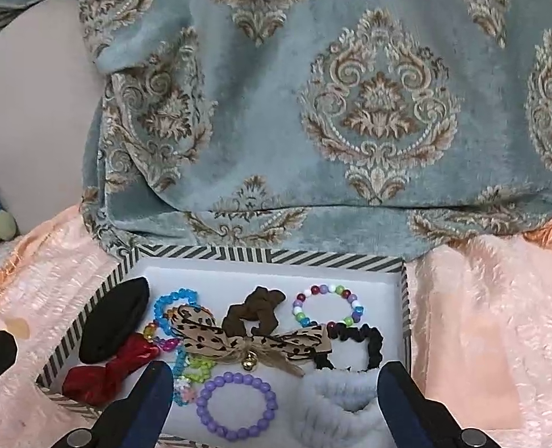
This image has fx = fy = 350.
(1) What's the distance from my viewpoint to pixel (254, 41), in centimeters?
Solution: Around 42.9 cm.
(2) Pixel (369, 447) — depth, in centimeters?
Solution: Around 21.3 cm.
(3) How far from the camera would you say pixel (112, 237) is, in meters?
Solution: Around 0.499 m.
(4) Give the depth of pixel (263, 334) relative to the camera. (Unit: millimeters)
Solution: Around 300 mm.
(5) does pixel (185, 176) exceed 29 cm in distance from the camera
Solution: Yes.
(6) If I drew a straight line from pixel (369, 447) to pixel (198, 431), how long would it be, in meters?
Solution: Around 0.138 m.
